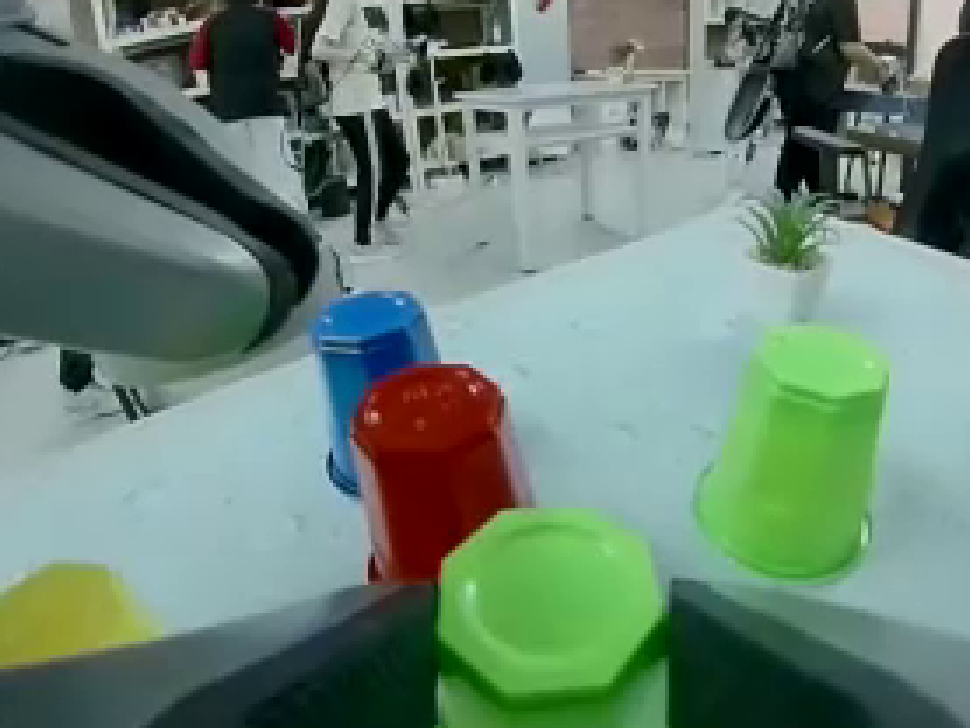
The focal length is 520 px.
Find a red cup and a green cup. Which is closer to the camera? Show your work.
Red cup: pixel (439, 467), depth ≈ 14.2 cm
Green cup: pixel (558, 670), depth ≈ 8.7 cm
Depths: 8.7 < 14.2
Answer: green cup
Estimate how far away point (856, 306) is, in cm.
35.2
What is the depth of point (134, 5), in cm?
260.6
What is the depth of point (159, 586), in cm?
17.9
